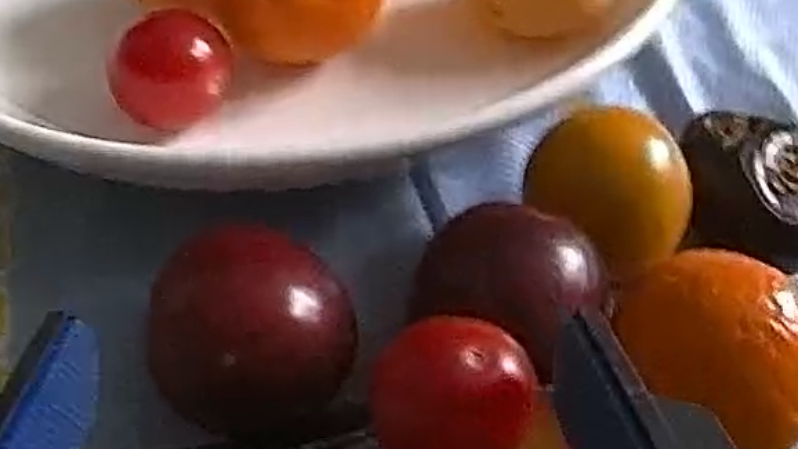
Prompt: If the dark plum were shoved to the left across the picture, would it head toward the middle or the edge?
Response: the edge

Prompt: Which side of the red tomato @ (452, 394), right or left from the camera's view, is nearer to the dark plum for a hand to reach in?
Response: left

